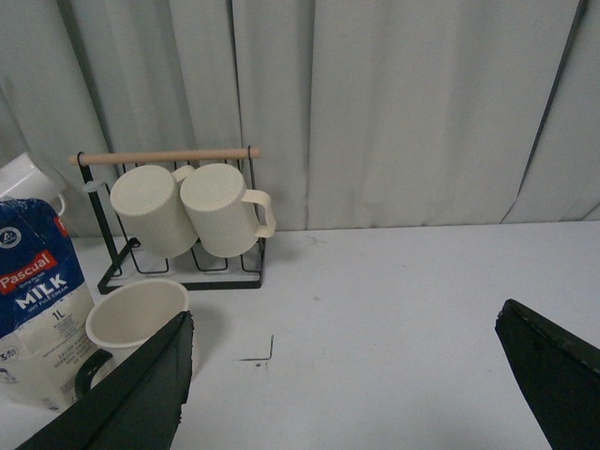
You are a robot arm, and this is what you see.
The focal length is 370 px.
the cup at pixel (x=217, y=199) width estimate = 9cm.
